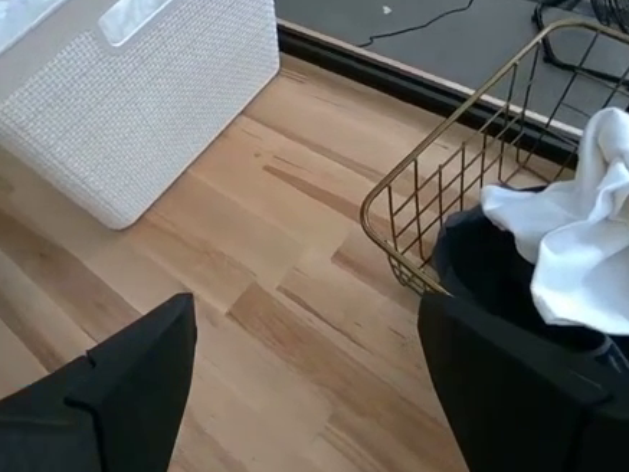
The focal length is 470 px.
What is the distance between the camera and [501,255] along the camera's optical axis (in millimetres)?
335

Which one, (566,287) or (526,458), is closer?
(526,458)

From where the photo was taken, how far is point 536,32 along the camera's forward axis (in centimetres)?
164.6

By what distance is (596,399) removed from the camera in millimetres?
63

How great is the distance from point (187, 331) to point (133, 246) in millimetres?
370

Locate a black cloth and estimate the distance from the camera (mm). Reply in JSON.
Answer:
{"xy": [492, 278], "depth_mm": 336}

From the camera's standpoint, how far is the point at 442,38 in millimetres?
1679

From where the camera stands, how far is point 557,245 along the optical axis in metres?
0.268

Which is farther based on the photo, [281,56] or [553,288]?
[281,56]

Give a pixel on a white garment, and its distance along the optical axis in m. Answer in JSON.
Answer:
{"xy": [622, 215], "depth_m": 0.273}

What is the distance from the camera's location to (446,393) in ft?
0.316

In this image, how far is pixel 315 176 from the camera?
0.443 metres

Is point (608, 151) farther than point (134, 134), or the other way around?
point (134, 134)

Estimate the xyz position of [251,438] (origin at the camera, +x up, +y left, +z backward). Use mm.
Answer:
(-150, 48, -344)

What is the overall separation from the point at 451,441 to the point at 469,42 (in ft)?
5.295

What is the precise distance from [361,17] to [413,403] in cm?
172.3

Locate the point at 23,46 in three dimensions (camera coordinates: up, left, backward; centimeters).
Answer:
(11.3, 17.4, -25.9)

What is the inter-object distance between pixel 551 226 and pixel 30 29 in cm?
33.1

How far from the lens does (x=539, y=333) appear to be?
0.303 m
